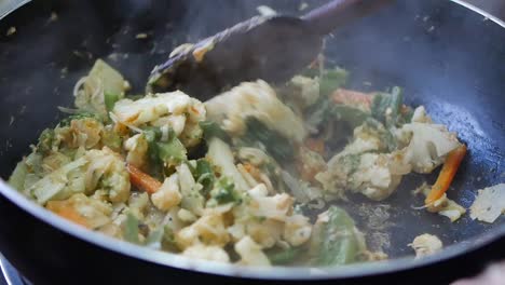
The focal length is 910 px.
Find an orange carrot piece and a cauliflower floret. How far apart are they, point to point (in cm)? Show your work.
Orange carrot piece: at (446, 174), depth ≈ 44.6 cm
Cauliflower floret: at (255, 108), depth ≈ 43.6 cm
Difference across the image ≈ 9.9 cm
Depth difference = 44.6 - 43.6 = 1.0 cm
Straight-line distance = √(difference across the image² + depth difference²) = √(9.9² + 1.0²) = 10.0 cm
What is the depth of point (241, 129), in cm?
43.5
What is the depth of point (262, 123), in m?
0.438
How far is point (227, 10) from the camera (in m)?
0.502
